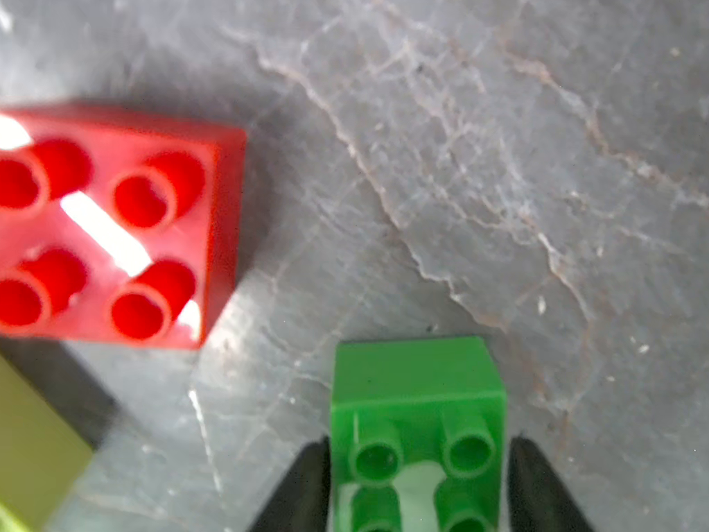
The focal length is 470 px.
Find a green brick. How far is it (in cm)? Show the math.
Position in the image: (416, 395)
Edge pixels: (333, 476), (501, 476)
Size in pixels = 501 − 333 = 168 px
True size ≈ 3.1 cm
Distance from the camera = focal length × true size / size in pixels = 470 × 3.1 / 168 = 8.7 cm
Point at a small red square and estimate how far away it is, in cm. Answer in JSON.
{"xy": [107, 189], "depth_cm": 6.4}
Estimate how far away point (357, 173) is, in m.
0.090
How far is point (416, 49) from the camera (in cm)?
8.7
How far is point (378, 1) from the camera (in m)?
0.084
